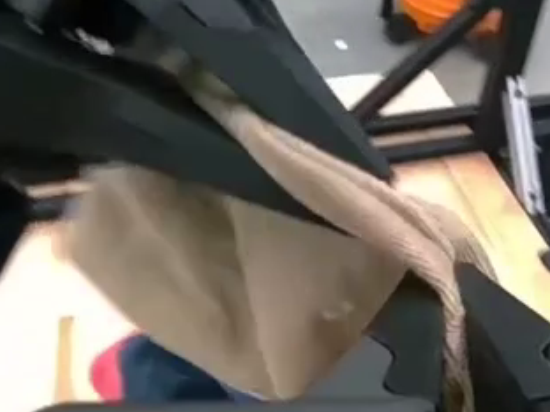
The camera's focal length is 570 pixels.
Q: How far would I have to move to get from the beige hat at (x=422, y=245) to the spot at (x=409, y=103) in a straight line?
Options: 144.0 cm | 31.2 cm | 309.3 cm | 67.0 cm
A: 67.0 cm
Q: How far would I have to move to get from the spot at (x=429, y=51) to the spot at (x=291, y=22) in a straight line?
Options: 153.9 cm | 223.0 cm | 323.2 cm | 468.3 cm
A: 223.0 cm
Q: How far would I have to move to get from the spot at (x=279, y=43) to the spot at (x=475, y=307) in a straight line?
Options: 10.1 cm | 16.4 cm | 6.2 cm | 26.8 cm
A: 6.2 cm
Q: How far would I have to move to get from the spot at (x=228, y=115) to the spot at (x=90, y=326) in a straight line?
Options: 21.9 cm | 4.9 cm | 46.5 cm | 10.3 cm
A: 46.5 cm
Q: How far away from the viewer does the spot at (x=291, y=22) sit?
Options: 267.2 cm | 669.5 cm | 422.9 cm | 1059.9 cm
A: 267.2 cm
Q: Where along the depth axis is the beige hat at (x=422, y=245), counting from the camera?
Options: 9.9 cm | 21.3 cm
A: 9.9 cm
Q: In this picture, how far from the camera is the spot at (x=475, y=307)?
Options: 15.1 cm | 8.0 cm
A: 8.0 cm
